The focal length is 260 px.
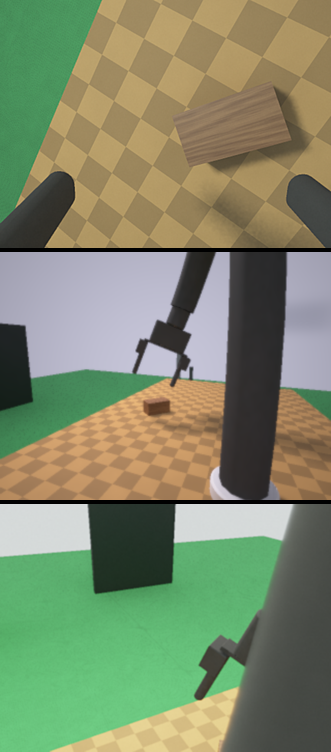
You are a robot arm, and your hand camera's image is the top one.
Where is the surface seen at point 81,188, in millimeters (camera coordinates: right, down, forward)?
(-90, 69, 278)

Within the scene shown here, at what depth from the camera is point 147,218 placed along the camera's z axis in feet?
0.838

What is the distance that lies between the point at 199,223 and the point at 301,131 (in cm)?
11.9

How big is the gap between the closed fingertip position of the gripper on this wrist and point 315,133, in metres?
0.131

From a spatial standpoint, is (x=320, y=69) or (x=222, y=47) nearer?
(x=320, y=69)

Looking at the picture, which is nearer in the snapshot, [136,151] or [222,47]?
[222,47]

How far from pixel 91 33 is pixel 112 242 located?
214 millimetres

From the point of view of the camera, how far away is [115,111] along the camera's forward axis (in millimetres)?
253

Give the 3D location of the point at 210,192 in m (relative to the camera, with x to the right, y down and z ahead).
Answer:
(0.040, 0.061, 0.231)

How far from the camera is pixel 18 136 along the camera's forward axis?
1292mm

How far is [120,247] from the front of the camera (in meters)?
0.270

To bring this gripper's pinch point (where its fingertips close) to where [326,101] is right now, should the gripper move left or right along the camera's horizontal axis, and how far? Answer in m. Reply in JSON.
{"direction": "right", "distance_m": 0.112}

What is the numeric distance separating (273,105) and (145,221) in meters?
0.166

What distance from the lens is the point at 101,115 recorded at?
26.0 centimetres

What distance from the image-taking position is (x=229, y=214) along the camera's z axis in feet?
0.745

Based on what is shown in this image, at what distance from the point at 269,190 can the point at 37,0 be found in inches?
51.34

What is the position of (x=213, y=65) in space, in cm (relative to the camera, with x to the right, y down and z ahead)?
(4.0, -5.0, 21.7)

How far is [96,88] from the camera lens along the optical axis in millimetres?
258

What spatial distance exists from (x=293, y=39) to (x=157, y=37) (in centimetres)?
11.0

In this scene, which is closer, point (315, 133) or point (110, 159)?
point (315, 133)

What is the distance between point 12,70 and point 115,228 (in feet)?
4.138

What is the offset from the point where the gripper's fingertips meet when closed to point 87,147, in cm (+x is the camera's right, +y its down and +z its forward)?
(-8.9, -0.8, 14.4)

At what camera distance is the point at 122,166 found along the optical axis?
0.846 ft

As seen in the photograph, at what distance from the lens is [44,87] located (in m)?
1.205
